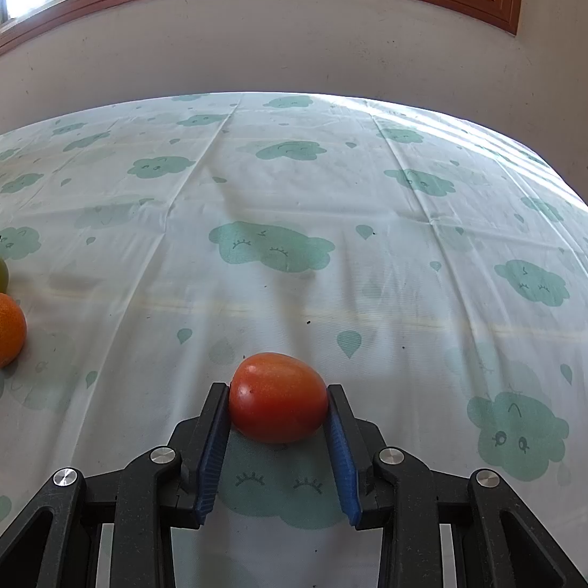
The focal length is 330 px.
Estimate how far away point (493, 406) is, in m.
0.12
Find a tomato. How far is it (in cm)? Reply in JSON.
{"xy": [277, 395], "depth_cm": 10.2}
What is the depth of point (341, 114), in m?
0.36
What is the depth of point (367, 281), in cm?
17.3
